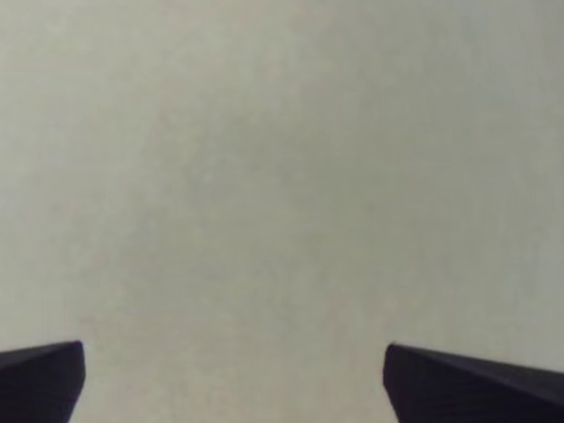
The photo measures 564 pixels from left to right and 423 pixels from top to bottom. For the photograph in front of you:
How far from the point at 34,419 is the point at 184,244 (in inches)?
7.91

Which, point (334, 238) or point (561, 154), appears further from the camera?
point (561, 154)

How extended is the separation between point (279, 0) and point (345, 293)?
0.199 metres

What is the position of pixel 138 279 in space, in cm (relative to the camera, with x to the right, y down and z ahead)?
(-7.8, 3.7, 26.7)

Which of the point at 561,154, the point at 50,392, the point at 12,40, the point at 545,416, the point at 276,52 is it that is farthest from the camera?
the point at 561,154

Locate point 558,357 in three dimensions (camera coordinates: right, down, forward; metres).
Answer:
(0.226, 0.114, 0.353)

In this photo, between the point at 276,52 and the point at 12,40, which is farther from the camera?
the point at 276,52

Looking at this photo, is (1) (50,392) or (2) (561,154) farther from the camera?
(2) (561,154)

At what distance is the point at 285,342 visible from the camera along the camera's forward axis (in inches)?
11.27

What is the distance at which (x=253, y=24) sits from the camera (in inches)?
12.49

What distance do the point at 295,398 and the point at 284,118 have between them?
17.0cm

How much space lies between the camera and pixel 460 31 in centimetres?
37.6

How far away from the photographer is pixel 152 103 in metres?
0.287

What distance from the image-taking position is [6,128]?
257 millimetres

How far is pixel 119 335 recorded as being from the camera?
0.258 m

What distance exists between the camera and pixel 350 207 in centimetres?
31.4

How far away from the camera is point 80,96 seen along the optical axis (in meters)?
0.274

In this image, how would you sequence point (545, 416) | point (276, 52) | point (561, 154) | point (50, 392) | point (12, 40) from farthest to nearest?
1. point (561, 154)
2. point (276, 52)
3. point (12, 40)
4. point (50, 392)
5. point (545, 416)

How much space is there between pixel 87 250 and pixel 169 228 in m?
0.048

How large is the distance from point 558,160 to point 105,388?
1.266 feet

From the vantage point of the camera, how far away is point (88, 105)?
0.901 ft

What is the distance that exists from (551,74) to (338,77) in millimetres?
226

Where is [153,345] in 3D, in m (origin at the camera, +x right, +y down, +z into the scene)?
(-0.069, 0.073, 0.263)
